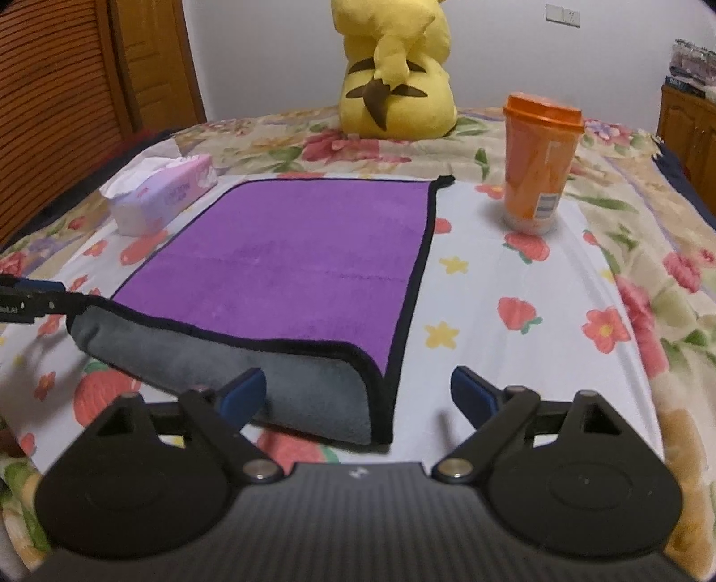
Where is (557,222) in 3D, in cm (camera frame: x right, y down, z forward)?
(21.3, -7.8, 30.7)

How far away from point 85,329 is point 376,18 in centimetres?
59.2

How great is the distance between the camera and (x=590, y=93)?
3.400 feet

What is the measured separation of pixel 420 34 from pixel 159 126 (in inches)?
58.87

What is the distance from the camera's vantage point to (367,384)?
0.156 metres

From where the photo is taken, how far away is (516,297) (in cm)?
23.1

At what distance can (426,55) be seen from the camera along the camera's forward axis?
0.503 meters

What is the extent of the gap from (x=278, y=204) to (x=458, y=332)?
0.849 ft

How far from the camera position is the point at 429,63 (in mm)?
512

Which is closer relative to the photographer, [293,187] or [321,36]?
[293,187]

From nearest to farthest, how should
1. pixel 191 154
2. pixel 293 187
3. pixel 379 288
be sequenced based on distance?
pixel 379 288, pixel 293 187, pixel 191 154

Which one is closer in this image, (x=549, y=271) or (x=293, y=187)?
(x=549, y=271)

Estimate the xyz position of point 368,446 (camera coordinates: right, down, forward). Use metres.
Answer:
(0.004, 0.079, 0.160)

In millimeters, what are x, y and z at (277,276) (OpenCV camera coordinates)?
(-68, -14, 267)

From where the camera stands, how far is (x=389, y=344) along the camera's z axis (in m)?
0.206

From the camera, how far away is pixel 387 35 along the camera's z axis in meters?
0.426

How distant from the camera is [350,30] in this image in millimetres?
455

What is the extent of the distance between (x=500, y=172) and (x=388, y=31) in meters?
0.303

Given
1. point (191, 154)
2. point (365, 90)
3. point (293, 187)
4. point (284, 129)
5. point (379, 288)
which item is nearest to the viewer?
point (379, 288)

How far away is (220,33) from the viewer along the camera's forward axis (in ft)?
4.076

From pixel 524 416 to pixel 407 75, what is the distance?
57.2cm

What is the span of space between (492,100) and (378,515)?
1621mm

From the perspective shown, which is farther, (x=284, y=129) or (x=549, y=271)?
(x=284, y=129)
